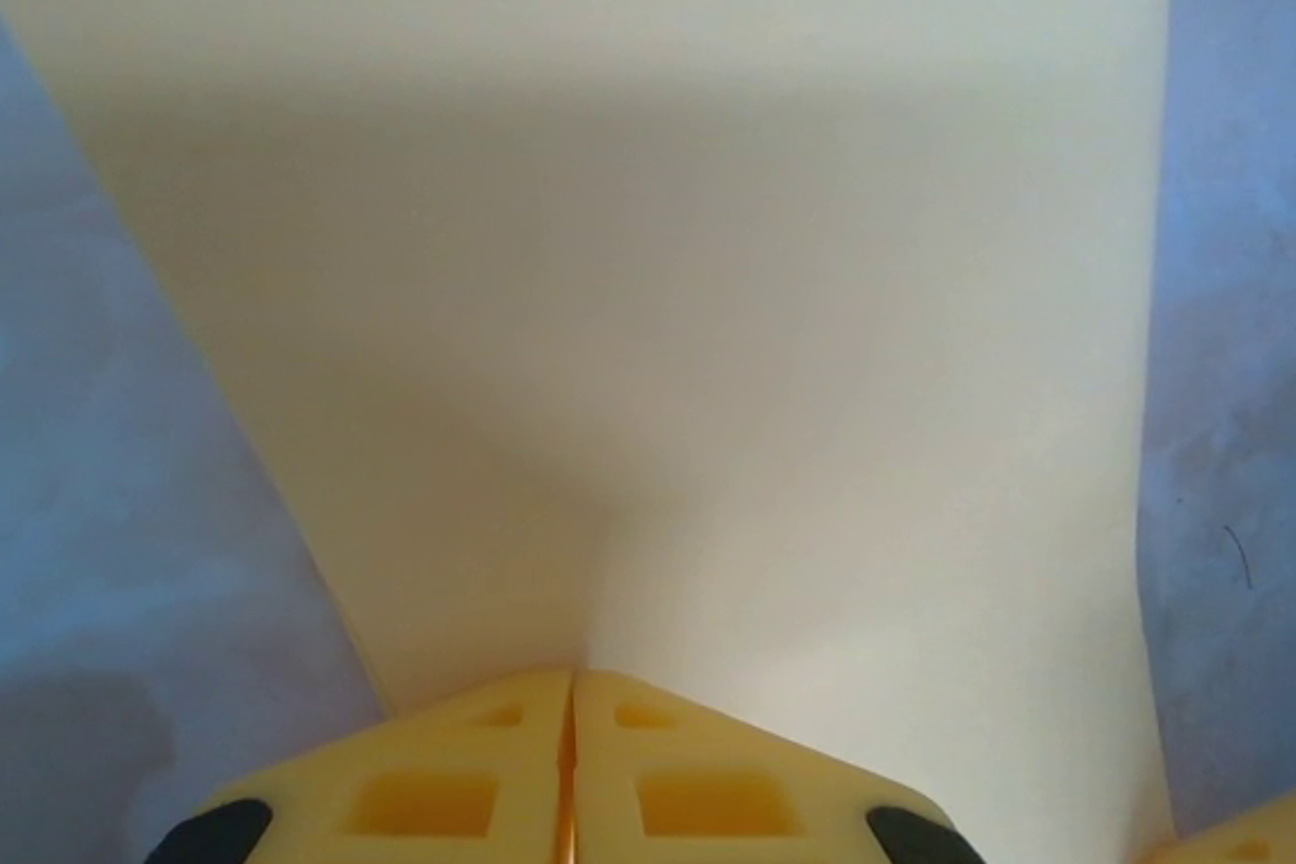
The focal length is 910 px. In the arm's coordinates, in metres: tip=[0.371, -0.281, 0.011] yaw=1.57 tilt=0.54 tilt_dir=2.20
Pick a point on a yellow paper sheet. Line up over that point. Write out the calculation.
Yellow paper sheet: at (641, 214)
Where the gripper would land: (570, 712)
Error right in the picture ≈ 0.007 m
Error up in the picture ≈ 0.051 m
Picture right, in the arm's axes = (cos(yaw), sin(yaw)) = (cos(1.57), sin(1.57)) = (0.001, 1.000)
Picture up, in the arm's axes = (-sin(yaw), cos(yaw)) = (-1.000, 0.001)
Move = error right × picture right + error up × picture up = 0.007 × (0.001, 1.000) + 0.051 × (-1.000, 0.001) = (-0.051, 0.007) m
Goal = tip + move = (0.371, -0.281) + (-0.051, 0.007) = (0.320, -0.274) m
Length of the move = √((-0.051)² + 0.007²) = 0.051 m
Lined up already (within 0.02 m)? 0.051 ≥ 0.02, so no
